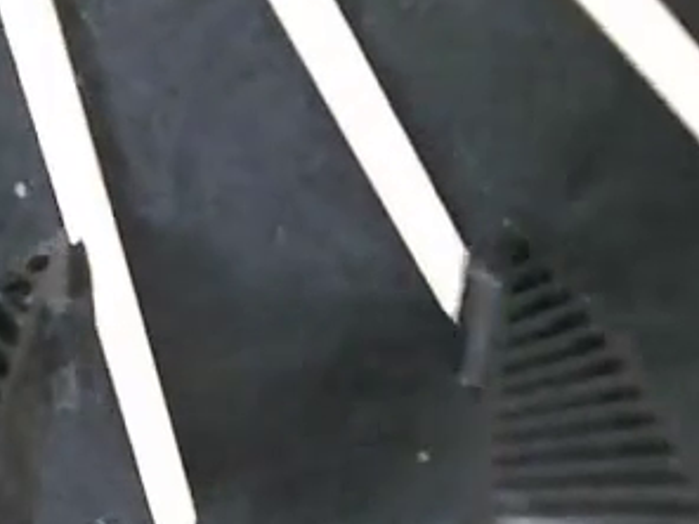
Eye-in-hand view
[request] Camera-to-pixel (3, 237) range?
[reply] 12.8 cm or so.
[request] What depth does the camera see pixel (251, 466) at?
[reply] Depth: 15.5 cm.
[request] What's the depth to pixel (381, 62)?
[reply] Close to 12.3 cm.
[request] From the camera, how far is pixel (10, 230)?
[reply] The camera is 12.8 cm from pixel (10, 230).
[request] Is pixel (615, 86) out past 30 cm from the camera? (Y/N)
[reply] N
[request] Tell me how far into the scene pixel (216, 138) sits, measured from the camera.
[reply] Estimated at 12.5 cm.
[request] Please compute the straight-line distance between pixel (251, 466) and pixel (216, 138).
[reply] It comes to 5.2 cm.
